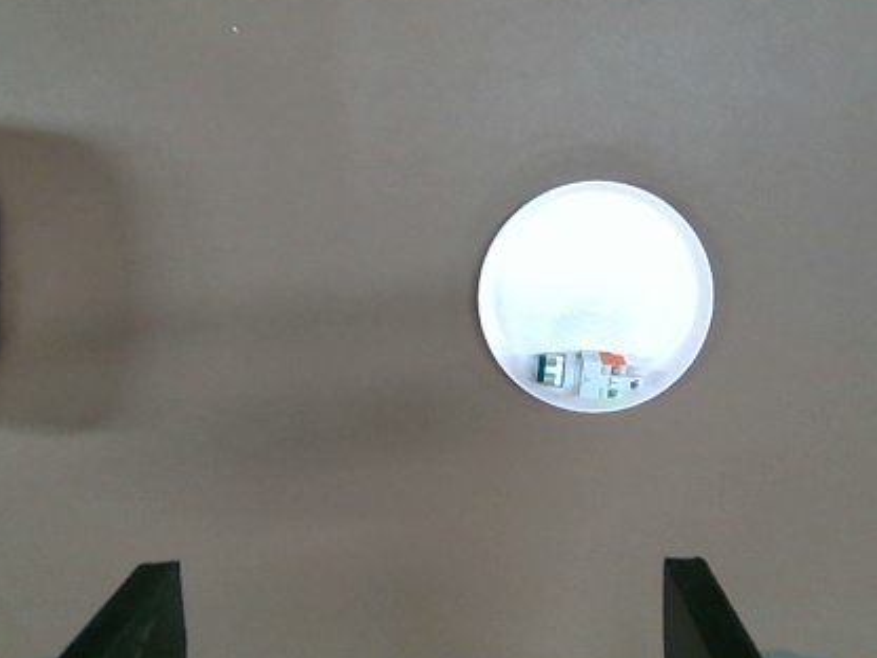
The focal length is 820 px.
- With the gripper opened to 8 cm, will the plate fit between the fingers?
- No
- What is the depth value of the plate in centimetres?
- Roughly 66 cm
